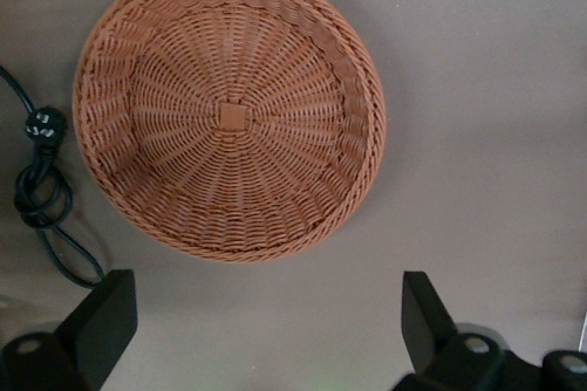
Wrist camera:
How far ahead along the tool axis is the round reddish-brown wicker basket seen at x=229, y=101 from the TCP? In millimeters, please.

305 millimeters.

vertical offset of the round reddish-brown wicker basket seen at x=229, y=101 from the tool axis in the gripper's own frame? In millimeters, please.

Up by 33 millimeters.

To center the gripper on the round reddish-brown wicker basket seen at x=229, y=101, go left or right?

Left.

